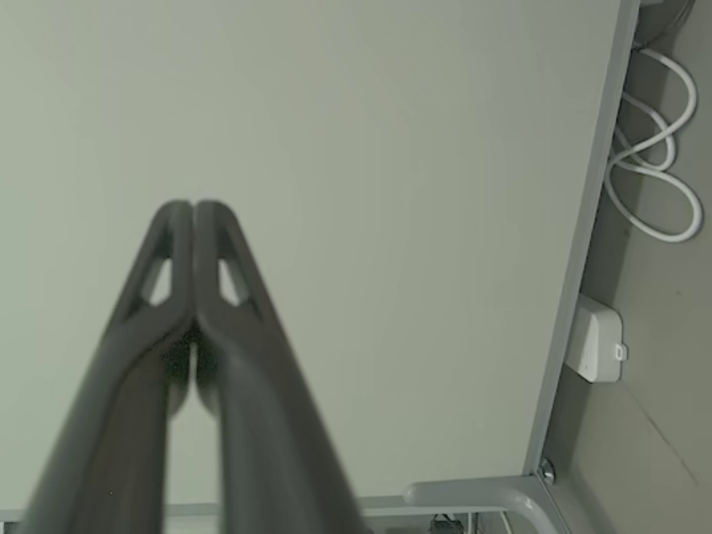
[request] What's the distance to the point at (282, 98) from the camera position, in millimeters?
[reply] 654
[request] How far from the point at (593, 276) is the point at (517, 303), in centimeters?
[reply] 15.3
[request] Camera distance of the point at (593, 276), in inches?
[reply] 37.6
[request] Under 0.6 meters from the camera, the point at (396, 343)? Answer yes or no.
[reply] no
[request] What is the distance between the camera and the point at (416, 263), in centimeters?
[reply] 79.6
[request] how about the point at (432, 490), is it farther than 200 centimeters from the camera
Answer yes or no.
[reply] no
